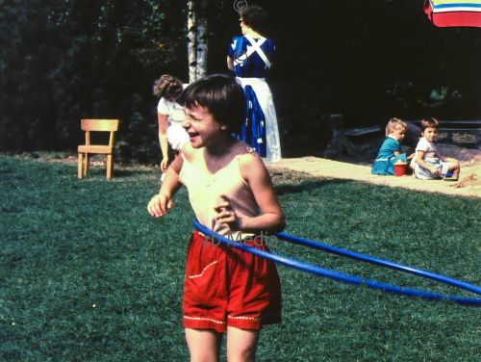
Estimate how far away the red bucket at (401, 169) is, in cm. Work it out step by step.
Edge pixels: (400, 161), (400, 176)
Real size ≈ 19.7 cm
Apparent size = 176 − 161 = 15 px
Focal length ≈ 880 px
Distance = focal length × real size ÷ apparent size = 880 × 19.7 ÷ 15 = 1155.7 cm
